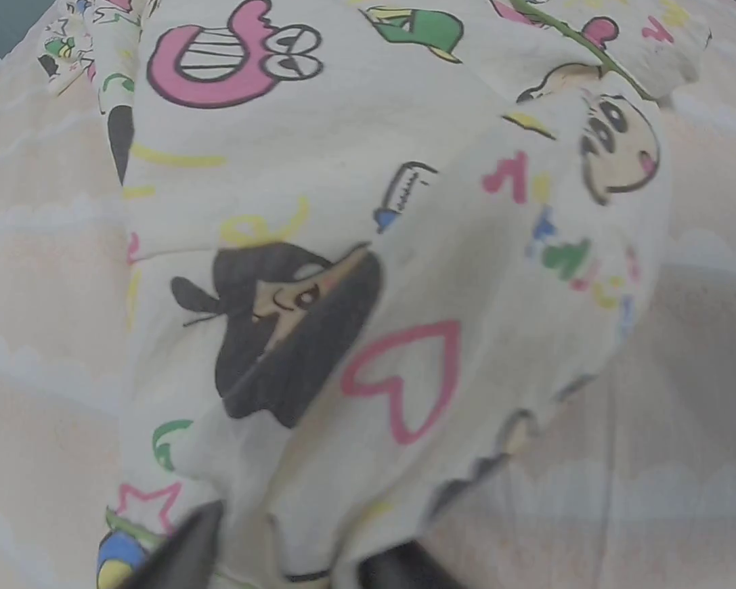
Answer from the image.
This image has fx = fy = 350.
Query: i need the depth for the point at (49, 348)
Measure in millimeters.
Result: 103 millimeters.
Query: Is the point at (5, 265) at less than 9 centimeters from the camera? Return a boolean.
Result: false
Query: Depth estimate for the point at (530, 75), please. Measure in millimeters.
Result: 134 millimeters.
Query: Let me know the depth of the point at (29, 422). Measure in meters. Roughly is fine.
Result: That's 0.09 meters.
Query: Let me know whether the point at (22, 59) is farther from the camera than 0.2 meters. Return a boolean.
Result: true
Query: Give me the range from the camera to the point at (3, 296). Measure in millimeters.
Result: The depth is 116 millimeters.
